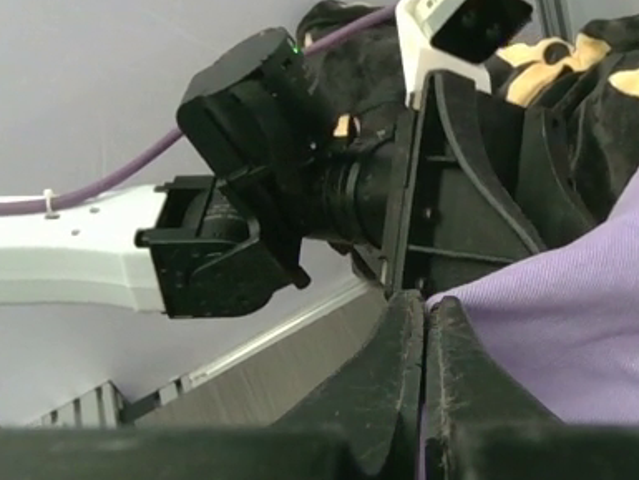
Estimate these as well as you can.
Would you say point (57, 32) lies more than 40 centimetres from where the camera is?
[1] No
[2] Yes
2
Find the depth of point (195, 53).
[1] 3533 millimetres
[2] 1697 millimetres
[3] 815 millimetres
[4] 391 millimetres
3
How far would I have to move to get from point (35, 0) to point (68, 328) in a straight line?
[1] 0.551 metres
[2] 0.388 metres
2
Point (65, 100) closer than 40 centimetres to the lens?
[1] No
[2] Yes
1
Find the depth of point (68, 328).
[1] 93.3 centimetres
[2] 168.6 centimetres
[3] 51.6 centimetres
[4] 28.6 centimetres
1
